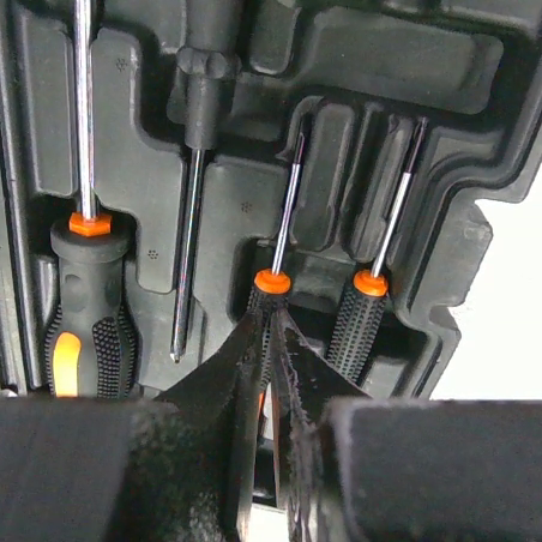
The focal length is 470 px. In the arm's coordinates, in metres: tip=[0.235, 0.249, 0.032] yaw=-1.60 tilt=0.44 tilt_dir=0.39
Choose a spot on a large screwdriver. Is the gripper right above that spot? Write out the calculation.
Large screwdriver: pixel (209, 61)
Where the gripper would land: (268, 310)
Offset right in the image ~ -0.013 m
Offset up in the image ~ 0.076 m
Image right, in the arm's axes = (cos(yaw), sin(yaw)) = (cos(-1.60), sin(-1.60)) = (-0.029, -1.000)
Image up, in the arm's axes = (-sin(yaw), cos(yaw)) = (1.000, -0.029)
Move = offset right * image right + offset up * image up = -0.013 * (-0.029, -1.000) + 0.076 * (1.000, -0.029) = (0.076, 0.011) m
Goal = tip + move = (0.235, 0.249) + (0.076, 0.011) = (0.311, 0.260) m
Length of the move = sqrt(0.076**2 + 0.011**2) = 0.077 m
Lined up (within 0.02 m)? 0.077 >= 0.02, so no
